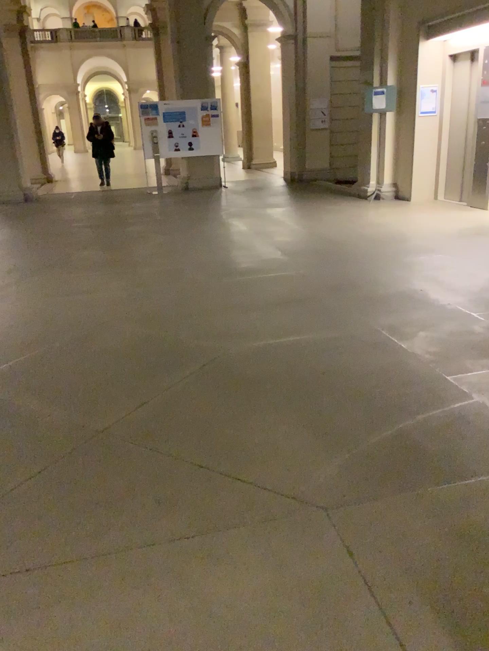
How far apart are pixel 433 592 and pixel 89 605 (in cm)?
103

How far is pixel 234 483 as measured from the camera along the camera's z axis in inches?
84.9

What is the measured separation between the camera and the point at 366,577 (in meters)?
1.68

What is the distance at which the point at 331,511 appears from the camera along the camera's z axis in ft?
6.47

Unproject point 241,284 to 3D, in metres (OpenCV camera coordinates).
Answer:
(-0.01, -0.30, 4.80)

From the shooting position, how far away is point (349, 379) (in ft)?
9.73

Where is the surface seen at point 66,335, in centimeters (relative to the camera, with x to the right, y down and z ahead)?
(-125, 12, 381)

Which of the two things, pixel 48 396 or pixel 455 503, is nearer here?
pixel 455 503

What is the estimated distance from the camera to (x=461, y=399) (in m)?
2.69

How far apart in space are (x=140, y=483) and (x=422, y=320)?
2.37m

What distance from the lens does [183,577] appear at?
1.71m

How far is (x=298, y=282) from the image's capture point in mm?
4793

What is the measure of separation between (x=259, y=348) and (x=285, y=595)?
193 centimetres

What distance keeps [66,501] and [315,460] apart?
1015 millimetres

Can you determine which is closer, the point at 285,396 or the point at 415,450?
the point at 415,450

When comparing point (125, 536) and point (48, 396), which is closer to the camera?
point (125, 536)

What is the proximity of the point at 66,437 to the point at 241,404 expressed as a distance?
0.87 m

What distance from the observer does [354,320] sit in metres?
3.83

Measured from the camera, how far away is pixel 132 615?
1.59m

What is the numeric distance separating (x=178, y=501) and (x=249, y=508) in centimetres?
28

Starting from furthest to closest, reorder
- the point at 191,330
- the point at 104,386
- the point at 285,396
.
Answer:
the point at 191,330, the point at 104,386, the point at 285,396

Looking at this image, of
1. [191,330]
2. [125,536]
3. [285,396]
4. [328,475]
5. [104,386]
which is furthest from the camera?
[191,330]

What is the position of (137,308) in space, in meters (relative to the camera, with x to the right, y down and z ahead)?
(-0.85, -0.09, 4.33)
